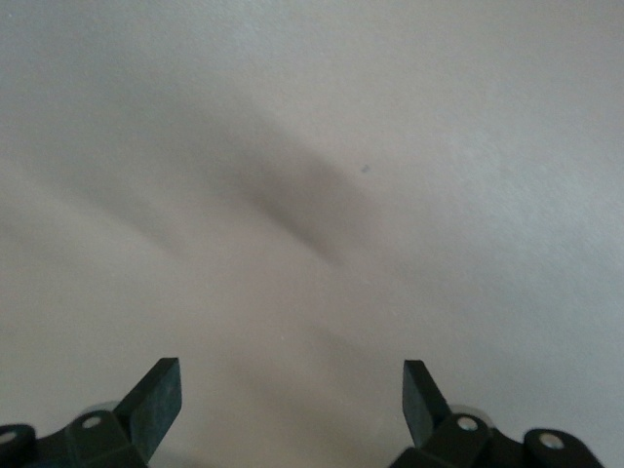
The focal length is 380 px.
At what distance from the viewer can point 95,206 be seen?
23.0cm

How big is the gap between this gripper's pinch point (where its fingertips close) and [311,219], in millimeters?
91

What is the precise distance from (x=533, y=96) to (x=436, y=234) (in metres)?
0.08

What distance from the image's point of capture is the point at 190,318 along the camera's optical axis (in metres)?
0.25

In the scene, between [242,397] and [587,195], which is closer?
[587,195]

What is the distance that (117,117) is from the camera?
20.9cm

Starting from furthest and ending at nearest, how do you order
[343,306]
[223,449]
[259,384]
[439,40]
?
[223,449] → [259,384] → [343,306] → [439,40]

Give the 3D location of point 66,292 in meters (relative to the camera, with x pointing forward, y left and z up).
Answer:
(0.255, 0.169, -0.037)

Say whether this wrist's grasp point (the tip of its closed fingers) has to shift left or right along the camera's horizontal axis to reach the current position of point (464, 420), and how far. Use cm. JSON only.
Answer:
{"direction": "right", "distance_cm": 5.2}

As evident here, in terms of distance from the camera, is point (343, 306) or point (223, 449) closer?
point (343, 306)

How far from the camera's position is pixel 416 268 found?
0.22m

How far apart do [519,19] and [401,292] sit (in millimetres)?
151

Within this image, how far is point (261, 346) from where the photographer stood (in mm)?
253

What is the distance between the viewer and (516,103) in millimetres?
186

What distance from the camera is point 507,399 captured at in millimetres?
248

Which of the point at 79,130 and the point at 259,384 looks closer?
the point at 79,130

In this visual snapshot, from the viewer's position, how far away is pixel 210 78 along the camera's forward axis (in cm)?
19.7

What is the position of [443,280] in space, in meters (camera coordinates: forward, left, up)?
(0.223, -0.076, -0.025)

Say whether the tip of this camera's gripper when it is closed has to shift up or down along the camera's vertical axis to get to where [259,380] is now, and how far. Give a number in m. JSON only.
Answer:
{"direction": "down", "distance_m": 0.038}

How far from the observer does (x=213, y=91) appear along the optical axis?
0.653ft

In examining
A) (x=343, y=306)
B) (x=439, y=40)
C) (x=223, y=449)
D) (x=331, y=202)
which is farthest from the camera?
(x=223, y=449)

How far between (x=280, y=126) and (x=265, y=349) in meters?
0.14

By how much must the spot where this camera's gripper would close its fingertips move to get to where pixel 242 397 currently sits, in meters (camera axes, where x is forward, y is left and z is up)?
(0.107, 0.042, -0.053)

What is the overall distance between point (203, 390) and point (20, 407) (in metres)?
0.16

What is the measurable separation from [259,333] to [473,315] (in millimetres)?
135

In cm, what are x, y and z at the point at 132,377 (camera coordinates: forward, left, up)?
(27.6, 13.5, -10.3)

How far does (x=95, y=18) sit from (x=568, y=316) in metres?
0.31
